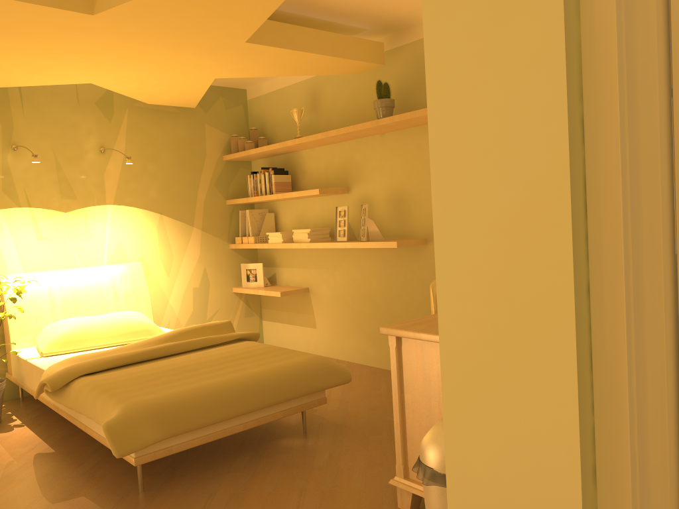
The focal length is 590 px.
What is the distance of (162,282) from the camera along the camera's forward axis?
494 cm

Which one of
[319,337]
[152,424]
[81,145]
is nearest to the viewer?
[152,424]

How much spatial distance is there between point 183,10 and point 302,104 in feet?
7.15

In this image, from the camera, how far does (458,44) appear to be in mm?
1288

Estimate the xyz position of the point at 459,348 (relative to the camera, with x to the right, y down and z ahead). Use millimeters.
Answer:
(278, 216, 1356)

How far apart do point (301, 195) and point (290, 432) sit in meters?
1.93

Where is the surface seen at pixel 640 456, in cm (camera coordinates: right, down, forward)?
(59, 40, 116)

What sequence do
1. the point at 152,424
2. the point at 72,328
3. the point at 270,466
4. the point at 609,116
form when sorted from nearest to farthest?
1. the point at 609,116
2. the point at 152,424
3. the point at 270,466
4. the point at 72,328

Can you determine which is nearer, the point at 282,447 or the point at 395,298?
the point at 282,447

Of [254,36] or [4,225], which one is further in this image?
[4,225]

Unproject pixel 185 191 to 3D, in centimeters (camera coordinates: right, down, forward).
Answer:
(-133, -54, 507)

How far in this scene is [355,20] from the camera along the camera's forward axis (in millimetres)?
3747

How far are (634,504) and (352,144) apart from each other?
3601 mm

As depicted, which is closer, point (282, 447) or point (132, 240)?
point (282, 447)

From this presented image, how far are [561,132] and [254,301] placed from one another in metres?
4.63

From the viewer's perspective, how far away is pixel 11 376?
4018 mm

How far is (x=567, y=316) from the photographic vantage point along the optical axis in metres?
1.15

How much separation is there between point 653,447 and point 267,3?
2.38 metres

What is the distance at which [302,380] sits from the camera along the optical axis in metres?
2.95

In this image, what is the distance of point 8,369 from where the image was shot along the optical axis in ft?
13.6

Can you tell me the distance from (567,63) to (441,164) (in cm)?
34

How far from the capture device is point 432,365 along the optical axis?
214cm

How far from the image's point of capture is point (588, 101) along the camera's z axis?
114 cm
